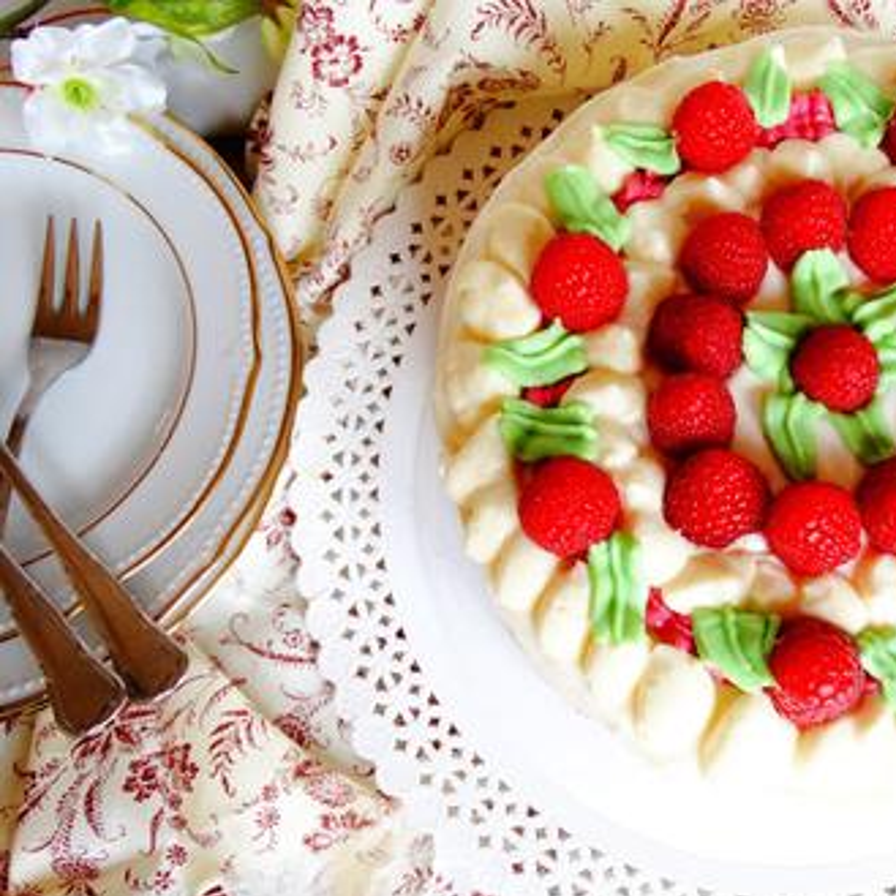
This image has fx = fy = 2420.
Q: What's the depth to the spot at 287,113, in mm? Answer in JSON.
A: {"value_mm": 625}
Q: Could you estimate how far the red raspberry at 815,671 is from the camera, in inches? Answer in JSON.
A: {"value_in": 22.2}
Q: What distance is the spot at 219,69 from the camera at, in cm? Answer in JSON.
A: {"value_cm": 64.7}
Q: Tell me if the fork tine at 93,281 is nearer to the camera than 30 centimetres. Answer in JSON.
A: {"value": false}
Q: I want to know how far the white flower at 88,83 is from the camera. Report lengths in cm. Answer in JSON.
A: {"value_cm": 62.4}
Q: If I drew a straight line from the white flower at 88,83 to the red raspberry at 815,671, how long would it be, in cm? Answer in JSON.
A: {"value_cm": 24.2}
